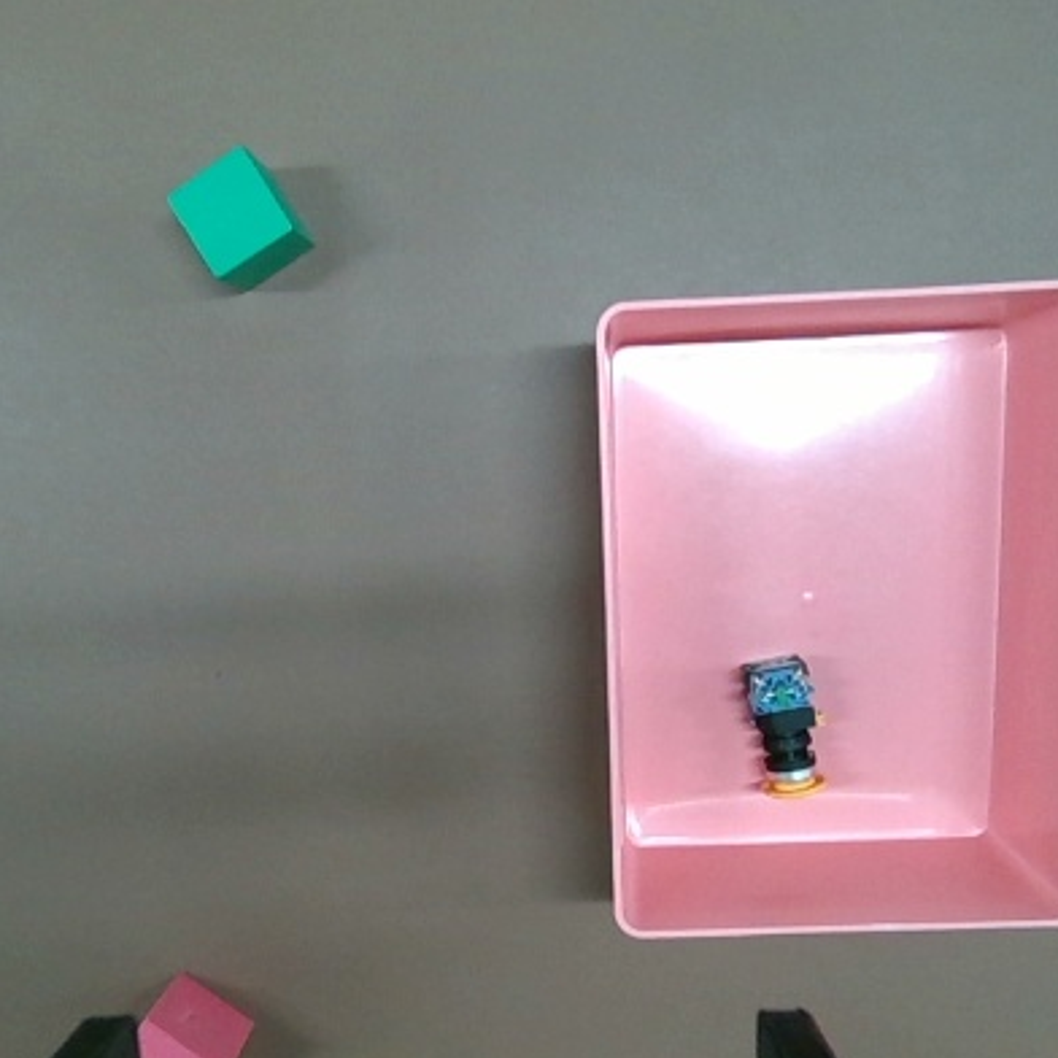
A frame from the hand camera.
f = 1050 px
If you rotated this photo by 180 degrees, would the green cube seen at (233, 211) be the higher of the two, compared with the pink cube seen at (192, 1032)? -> No
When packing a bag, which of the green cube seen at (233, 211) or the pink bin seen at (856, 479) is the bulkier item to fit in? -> The pink bin
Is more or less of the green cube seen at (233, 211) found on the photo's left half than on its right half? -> More
